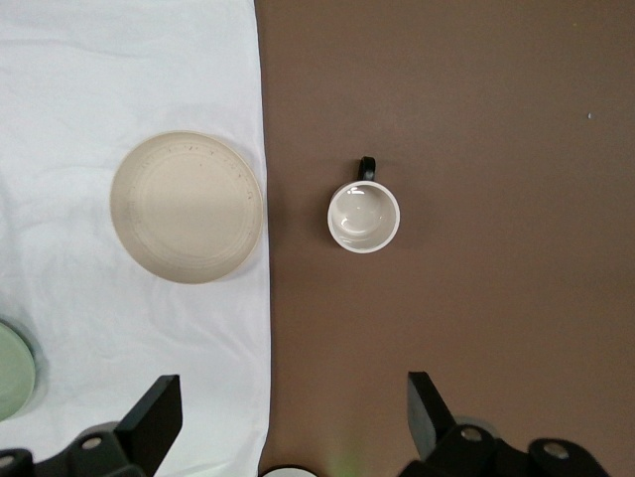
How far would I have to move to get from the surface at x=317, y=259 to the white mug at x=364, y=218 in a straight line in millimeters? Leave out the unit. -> 100
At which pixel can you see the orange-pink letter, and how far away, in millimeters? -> Not in this picture.
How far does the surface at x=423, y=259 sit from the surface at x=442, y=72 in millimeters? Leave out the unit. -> 280
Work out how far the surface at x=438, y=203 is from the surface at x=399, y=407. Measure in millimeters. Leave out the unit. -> 360
